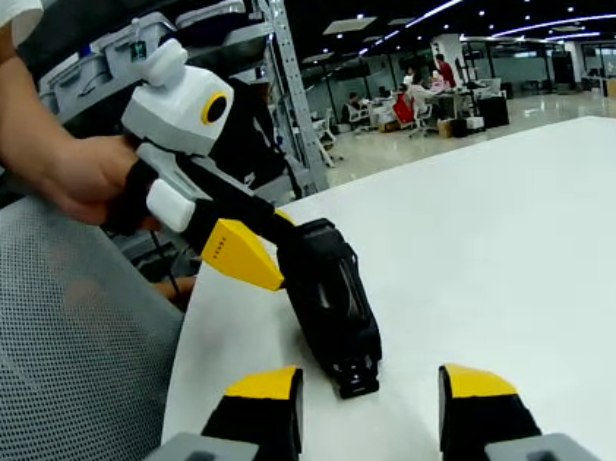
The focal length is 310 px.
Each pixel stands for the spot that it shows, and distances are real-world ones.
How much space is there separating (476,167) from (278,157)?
79.5 centimetres

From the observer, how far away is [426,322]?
20.2cm

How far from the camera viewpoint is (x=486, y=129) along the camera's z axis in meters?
3.83

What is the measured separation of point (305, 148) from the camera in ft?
3.30

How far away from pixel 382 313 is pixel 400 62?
6.23 meters

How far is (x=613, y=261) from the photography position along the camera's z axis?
16.0cm

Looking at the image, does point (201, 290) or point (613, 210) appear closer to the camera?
point (613, 210)

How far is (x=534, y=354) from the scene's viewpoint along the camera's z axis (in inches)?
5.38

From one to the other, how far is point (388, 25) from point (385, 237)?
609.4 cm

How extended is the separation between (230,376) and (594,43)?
750.4 cm

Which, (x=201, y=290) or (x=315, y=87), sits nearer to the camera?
(x=201, y=290)

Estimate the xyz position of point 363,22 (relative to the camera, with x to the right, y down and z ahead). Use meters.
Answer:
(0.801, -3.673, 4.524)

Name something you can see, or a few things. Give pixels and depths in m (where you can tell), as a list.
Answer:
- grey mesh chair [32,373]
- tape measure [335,302]: 0.175 m

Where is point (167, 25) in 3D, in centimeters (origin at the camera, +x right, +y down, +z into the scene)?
(-62.8, -81.2, 97.5)

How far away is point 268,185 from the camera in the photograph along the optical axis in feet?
3.49

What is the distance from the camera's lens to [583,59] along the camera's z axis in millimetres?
3647

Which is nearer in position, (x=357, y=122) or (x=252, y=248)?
(x=252, y=248)

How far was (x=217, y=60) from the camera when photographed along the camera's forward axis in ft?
3.30
